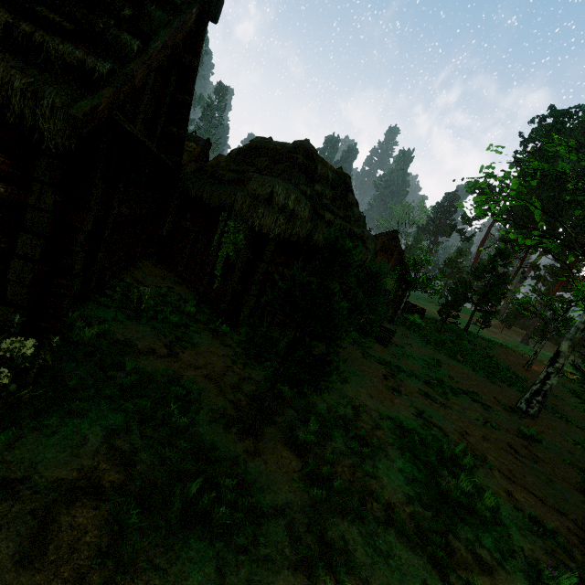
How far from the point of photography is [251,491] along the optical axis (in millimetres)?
3932

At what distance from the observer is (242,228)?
31.0ft

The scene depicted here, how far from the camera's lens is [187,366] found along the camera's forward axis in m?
6.07

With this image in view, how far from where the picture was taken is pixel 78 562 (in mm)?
2566

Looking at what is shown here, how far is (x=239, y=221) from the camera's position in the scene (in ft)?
31.6

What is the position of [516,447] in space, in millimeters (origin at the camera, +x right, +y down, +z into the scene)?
(7186, 4962, 9367)

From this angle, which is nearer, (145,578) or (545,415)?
(145,578)

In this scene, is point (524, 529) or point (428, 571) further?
point (524, 529)

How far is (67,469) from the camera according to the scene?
128 inches

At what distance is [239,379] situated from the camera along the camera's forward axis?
6.39 meters

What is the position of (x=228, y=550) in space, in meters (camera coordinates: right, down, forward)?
(-0.68, 2.77, 3.14)

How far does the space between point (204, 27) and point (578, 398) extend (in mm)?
28408

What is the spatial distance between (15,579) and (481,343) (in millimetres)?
29216

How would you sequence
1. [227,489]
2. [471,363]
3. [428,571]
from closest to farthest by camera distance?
[227,489]
[428,571]
[471,363]

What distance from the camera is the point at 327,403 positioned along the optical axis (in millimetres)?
7035

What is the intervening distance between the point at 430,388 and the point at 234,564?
35.9 ft

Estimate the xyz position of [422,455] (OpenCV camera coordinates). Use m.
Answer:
(2.91, 3.65, 6.54)

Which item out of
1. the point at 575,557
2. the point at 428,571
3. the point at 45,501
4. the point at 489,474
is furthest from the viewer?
the point at 489,474

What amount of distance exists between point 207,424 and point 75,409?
1.84 m

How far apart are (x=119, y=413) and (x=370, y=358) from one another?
9983 millimetres

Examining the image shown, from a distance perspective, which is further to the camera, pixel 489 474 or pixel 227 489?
pixel 489 474

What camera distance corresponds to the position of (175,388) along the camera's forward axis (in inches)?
205

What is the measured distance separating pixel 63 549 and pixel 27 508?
0.56 m
